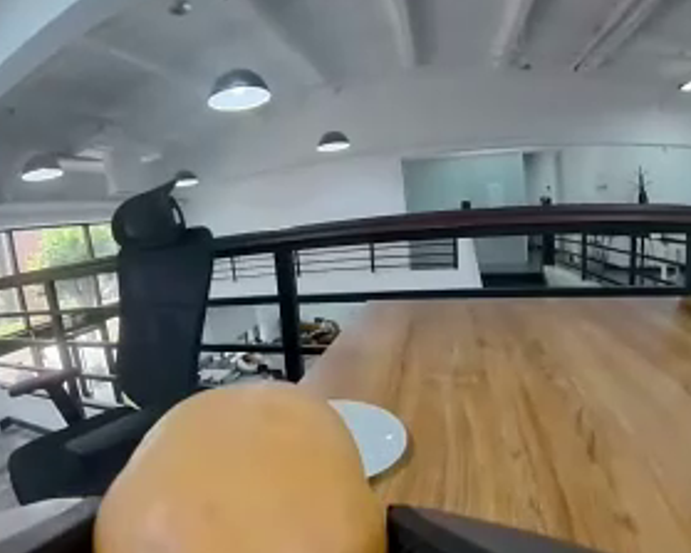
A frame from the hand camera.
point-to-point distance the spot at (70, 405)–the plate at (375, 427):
41.8 inches
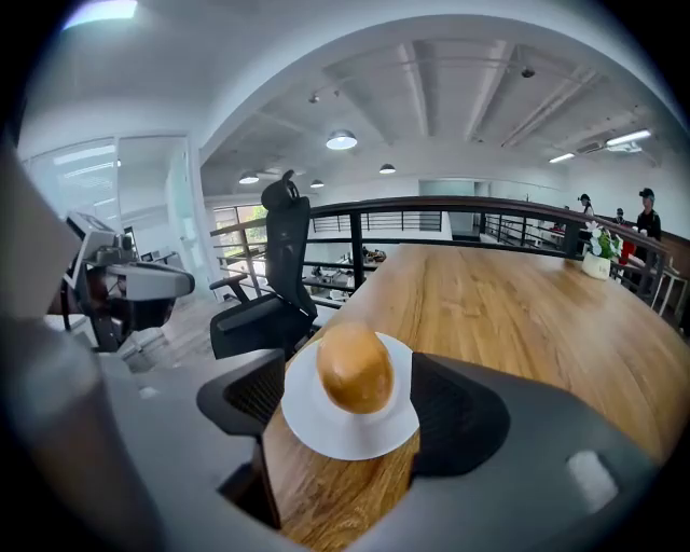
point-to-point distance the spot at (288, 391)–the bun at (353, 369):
3.4 inches
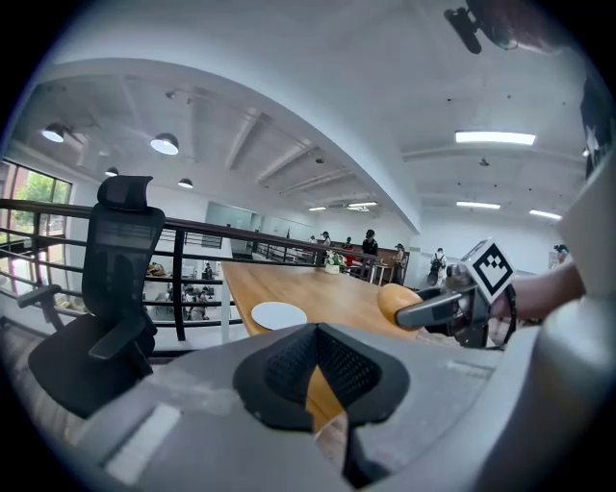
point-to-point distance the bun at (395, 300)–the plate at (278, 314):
11.9 inches
